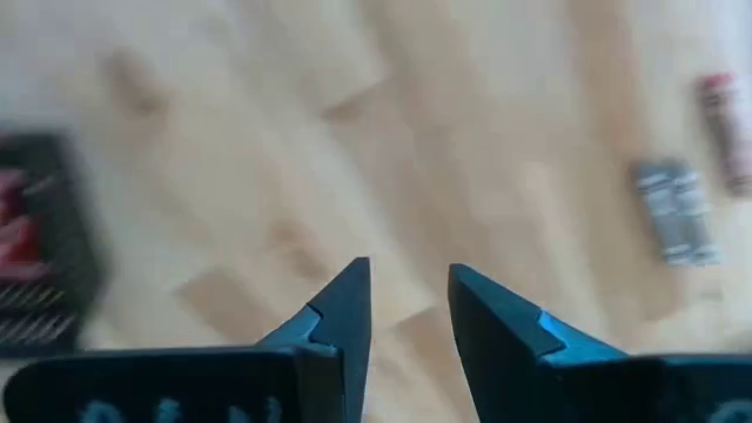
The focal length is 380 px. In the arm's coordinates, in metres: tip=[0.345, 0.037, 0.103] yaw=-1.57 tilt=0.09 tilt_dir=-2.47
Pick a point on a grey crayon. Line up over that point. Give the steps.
Grey crayon: at (673, 212)
Where the gripper would land: (390, 160)
Error right in the image ≈ 0.188 m
Error up in the image ≈ -0.041 m
Image right, in the arm's axes = (cos(yaw), sin(yaw)) = (cos(-1.57), sin(-1.57)) = (0.001, -1.000)
Image up, in the arm's axes = (-sin(yaw), cos(yaw)) = (1.000, 0.001)
Move = error right × image right + error up × image up = 0.188 × (0.001, -1.000) + (-0.041) × (1.000, 0.001) = (-0.041, -0.188) m
Target = tip + move = (0.345, 0.037) + (-0.041, -0.188) = (0.304, -0.151) m
Distance to move = √((-0.041)² + (-0.188)²) = 0.192 m
Already lined up (within 0.02 m)? 0.192 ≥ 0.02, so no
